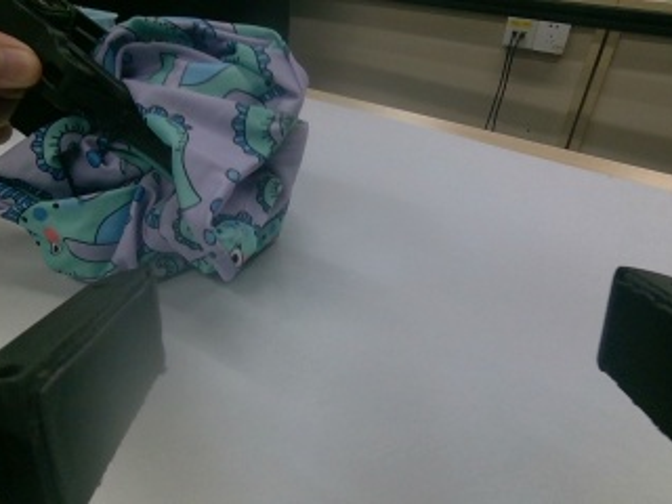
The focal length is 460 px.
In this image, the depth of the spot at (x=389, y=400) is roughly 18 centimeters.
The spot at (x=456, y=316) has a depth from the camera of 22 centimeters.
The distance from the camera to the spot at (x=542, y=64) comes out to 133 centimeters.
